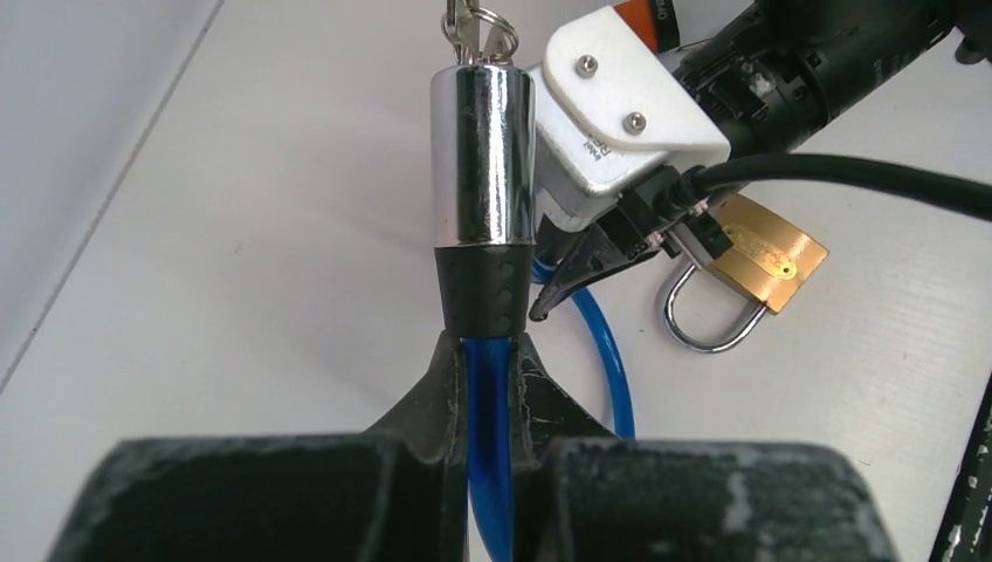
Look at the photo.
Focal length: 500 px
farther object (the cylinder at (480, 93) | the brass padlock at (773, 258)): the brass padlock
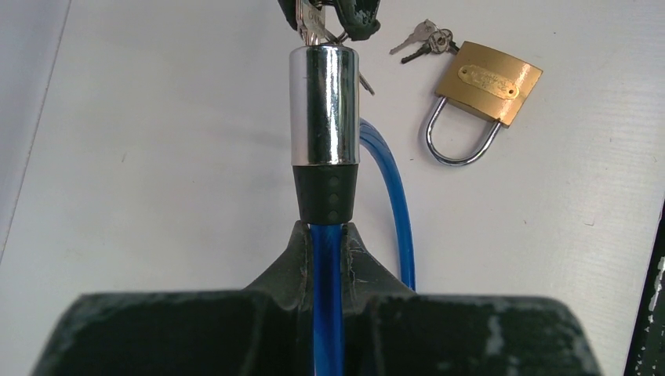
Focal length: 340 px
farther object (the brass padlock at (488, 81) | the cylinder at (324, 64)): the brass padlock
